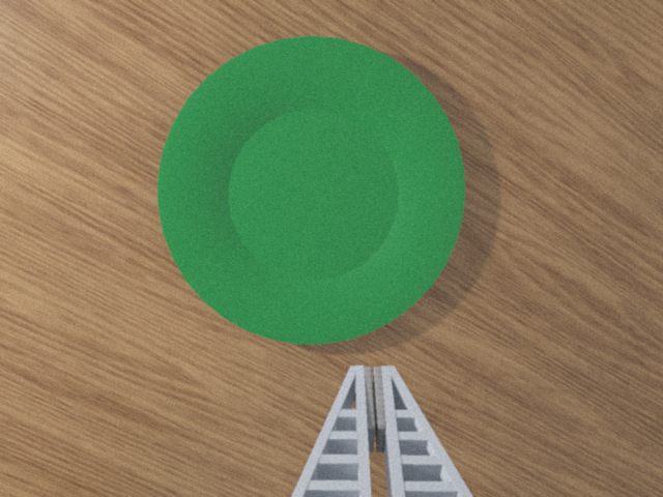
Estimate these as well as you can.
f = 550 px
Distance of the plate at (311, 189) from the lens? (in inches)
14.1 inches
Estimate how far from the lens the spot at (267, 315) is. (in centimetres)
36.4 centimetres
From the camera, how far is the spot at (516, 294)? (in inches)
15.6 inches
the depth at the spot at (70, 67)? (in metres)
0.330 metres
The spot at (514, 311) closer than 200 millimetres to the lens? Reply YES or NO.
NO
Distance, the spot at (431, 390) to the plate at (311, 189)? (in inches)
6.8 inches
